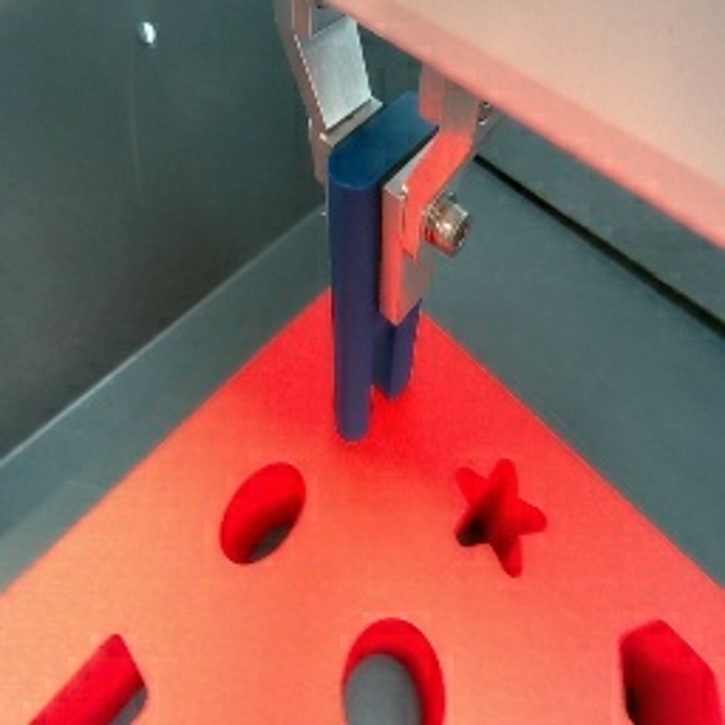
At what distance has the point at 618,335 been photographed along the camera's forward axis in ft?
0.952

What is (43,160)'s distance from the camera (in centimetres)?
21.0

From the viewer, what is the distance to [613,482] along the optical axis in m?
0.241

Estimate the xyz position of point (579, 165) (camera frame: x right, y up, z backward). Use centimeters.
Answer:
(16.7, 11.0, -32.7)

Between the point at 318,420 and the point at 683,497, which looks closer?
the point at 318,420

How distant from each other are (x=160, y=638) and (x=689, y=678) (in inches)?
7.53

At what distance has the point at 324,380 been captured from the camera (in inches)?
8.11

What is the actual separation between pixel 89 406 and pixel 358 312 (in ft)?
0.626

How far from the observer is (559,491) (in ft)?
0.602

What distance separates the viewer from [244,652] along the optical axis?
15.2 centimetres

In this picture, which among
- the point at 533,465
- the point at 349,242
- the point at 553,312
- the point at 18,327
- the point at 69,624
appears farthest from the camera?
the point at 553,312

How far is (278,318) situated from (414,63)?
0.204 metres

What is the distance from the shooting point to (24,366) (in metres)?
0.230

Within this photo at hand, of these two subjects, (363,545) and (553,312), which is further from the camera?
(553,312)

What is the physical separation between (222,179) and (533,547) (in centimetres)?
23.3

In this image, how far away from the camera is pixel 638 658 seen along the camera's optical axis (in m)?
0.175

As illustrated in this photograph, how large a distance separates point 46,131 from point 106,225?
0.137 feet

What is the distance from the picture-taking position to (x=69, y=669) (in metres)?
0.148

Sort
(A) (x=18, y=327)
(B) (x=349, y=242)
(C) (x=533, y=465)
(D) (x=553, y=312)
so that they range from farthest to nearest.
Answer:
(D) (x=553, y=312), (A) (x=18, y=327), (C) (x=533, y=465), (B) (x=349, y=242)

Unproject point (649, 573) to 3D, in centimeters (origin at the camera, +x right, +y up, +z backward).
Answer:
(11.4, -6.1, -16.9)

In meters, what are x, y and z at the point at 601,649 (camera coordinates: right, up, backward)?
(0.088, -0.077, -0.156)

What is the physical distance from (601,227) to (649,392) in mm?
102

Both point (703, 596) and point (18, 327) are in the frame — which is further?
point (18, 327)
